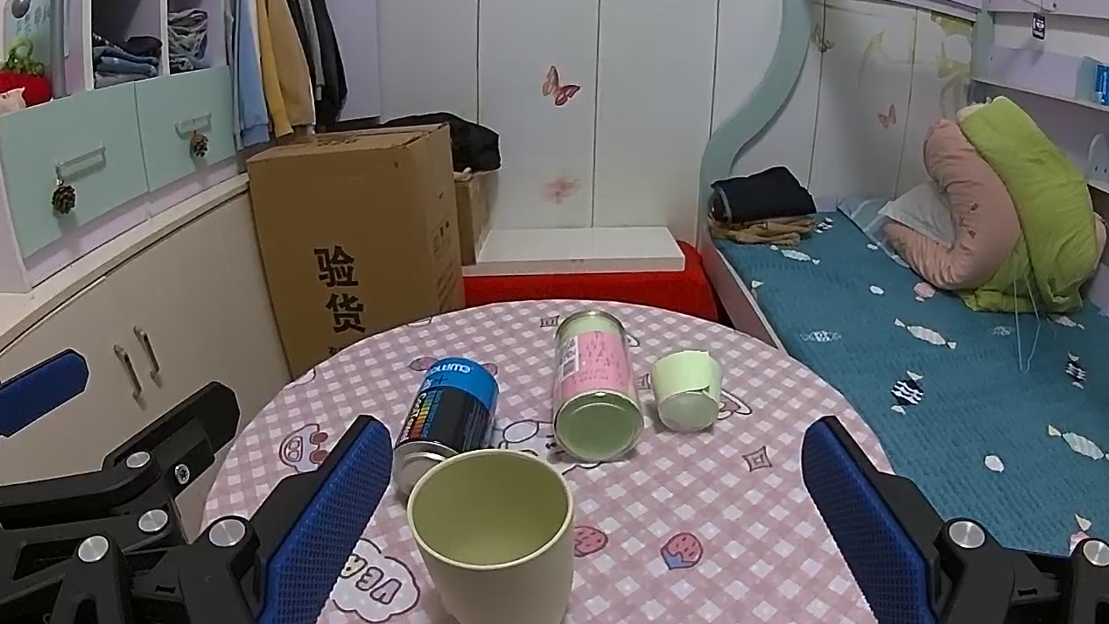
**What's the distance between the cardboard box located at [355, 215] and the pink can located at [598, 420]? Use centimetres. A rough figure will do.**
93 centimetres

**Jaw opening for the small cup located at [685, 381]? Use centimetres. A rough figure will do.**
5 centimetres

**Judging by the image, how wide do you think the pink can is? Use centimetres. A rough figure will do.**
6 centimetres

